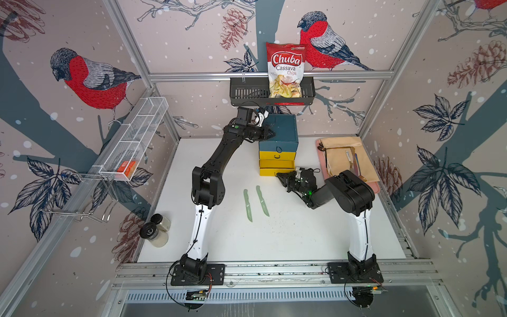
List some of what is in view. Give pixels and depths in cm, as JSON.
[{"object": "Chuba cassava chips bag", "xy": [286, 63], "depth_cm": 83.5}, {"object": "red packet in rack", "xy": [127, 167], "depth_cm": 65.2}, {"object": "black wire basket", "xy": [244, 91], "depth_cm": 95.8}, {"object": "aluminium frame post", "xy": [140, 62], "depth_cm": 87.4}, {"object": "horizontal aluminium bar", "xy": [350, 75], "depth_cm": 94.6}]
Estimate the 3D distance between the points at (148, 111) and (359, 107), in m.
1.161
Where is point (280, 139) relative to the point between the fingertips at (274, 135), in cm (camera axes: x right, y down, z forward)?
2.7, 2.2, -2.0
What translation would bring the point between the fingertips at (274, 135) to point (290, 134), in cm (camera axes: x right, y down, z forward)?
7.6, -0.4, 0.3
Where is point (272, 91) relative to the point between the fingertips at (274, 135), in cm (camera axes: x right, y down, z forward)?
-1.4, -19.9, -3.4
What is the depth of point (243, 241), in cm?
83.8
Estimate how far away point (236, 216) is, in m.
0.902
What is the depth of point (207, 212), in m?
0.628
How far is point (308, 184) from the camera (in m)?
0.819
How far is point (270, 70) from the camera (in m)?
0.863
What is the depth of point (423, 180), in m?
0.807
